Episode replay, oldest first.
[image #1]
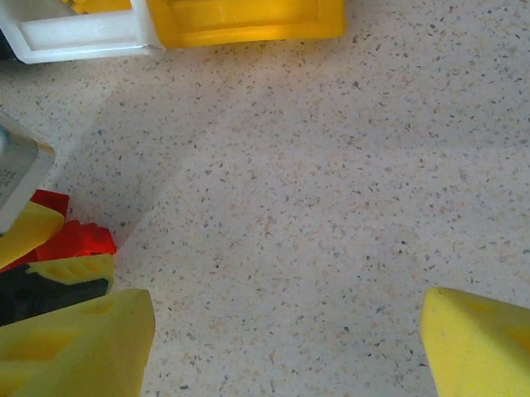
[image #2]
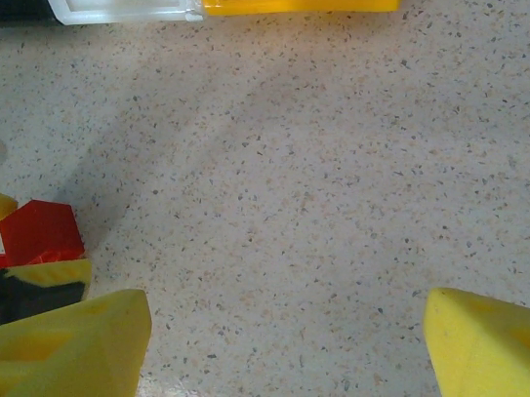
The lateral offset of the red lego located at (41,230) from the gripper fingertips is 15.6 cm to the left.
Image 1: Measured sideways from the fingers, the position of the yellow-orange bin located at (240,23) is 2.7 cm to the left.
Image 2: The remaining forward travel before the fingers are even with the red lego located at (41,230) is 13.1 cm.
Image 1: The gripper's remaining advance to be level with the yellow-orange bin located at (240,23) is 17.8 cm.
